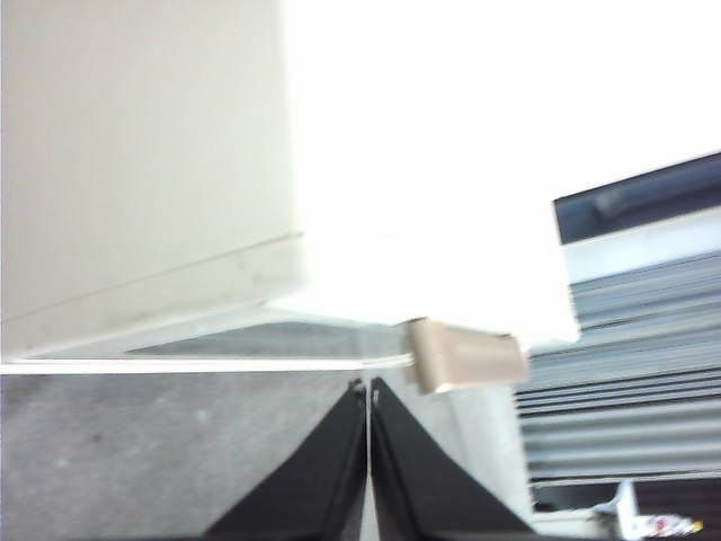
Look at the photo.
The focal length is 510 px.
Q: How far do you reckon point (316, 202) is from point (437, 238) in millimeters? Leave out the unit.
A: 75
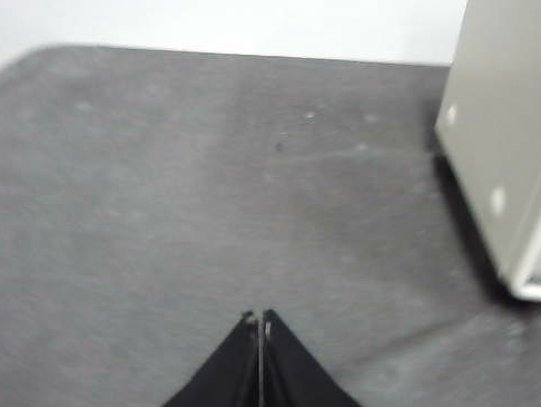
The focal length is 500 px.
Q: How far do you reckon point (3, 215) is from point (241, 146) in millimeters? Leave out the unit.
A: 205
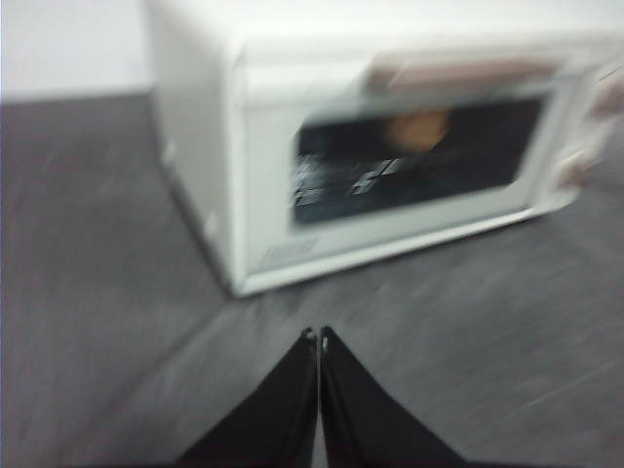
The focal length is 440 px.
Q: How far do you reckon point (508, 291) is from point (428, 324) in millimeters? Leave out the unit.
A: 93
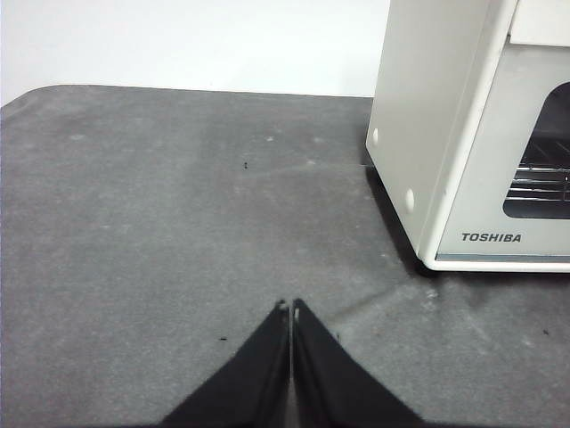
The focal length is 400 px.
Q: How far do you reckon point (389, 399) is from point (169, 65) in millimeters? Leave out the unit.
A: 693
